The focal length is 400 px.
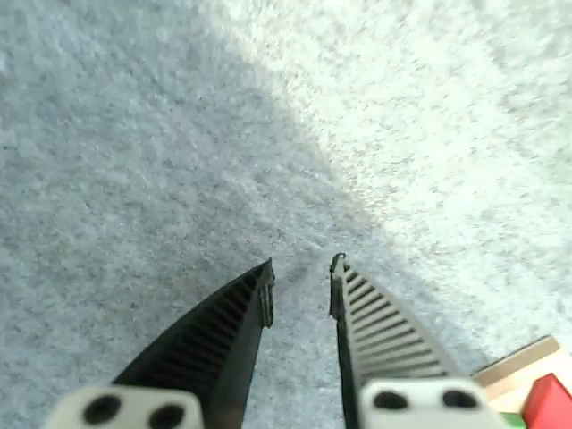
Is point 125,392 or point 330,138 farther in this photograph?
point 330,138

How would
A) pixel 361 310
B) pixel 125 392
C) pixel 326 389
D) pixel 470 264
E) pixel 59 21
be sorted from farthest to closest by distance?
pixel 326 389 → pixel 470 264 → pixel 59 21 → pixel 361 310 → pixel 125 392

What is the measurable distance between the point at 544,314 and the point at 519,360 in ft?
0.08

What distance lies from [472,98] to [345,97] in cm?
4.1

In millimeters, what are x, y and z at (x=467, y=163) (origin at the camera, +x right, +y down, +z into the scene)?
(64, -18, 142)

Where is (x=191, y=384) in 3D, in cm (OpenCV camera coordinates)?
(-1.9, 3.4, 8.2)

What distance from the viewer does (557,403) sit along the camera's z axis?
0.603 ft

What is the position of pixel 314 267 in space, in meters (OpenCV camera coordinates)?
(0.012, 0.022, 0.166)

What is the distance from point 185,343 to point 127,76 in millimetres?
90

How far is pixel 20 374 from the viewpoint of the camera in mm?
201

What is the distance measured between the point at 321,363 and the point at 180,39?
148 millimetres

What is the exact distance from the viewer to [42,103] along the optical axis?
13.9cm

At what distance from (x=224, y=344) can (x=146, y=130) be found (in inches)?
3.29

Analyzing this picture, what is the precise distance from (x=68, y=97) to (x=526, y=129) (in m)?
0.15

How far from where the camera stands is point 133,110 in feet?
0.45

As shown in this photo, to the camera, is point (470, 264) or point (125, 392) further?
point (470, 264)

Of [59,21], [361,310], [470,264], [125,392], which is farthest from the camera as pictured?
[470,264]

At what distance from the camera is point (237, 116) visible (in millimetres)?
138

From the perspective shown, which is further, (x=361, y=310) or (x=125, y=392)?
(x=361, y=310)

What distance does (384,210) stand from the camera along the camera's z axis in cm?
15.3

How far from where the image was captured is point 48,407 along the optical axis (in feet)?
0.69

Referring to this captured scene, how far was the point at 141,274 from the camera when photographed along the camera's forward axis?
0.562ft

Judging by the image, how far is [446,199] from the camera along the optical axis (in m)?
0.15
